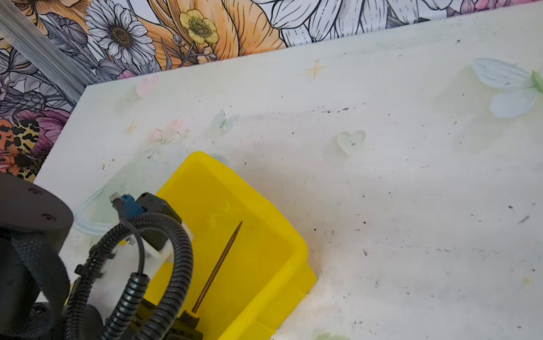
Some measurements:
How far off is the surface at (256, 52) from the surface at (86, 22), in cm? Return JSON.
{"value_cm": 33.0}
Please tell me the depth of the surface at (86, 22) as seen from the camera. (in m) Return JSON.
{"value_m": 0.629}
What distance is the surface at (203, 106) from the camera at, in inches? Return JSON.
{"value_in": 20.6}
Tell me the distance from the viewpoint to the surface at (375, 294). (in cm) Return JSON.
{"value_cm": 26.3}
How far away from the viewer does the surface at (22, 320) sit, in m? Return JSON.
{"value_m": 0.168}
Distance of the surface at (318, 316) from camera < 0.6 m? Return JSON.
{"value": true}
